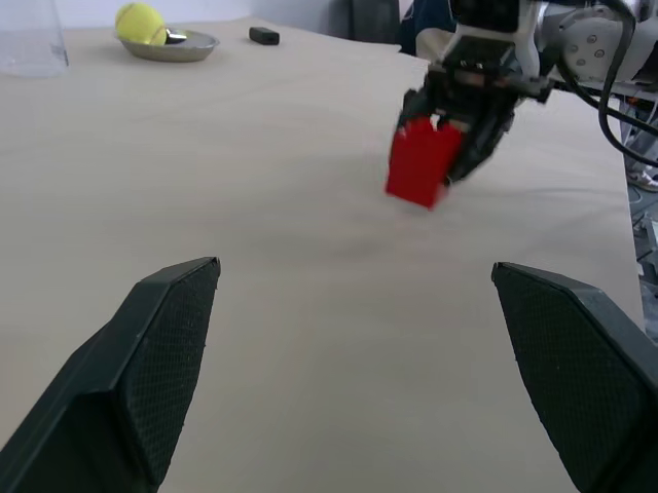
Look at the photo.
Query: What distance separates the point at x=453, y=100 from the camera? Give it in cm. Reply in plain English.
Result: The distance between the camera and the point at x=453, y=100 comes out to 28.4 cm.
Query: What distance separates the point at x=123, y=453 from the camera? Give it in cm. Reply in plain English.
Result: The distance between the camera and the point at x=123, y=453 comes out to 6.2 cm.
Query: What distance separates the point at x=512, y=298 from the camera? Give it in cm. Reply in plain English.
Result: The distance between the camera and the point at x=512, y=298 comes out to 9.4 cm.
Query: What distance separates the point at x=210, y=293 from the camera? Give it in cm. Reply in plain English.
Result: The distance between the camera and the point at x=210, y=293 comes out to 9.7 cm.
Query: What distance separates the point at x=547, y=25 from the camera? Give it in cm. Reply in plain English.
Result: The distance between the camera and the point at x=547, y=25 comes out to 29.8 cm.
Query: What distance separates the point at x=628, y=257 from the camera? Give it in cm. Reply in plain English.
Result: The distance between the camera and the point at x=628, y=257 comes out to 30.6 cm.
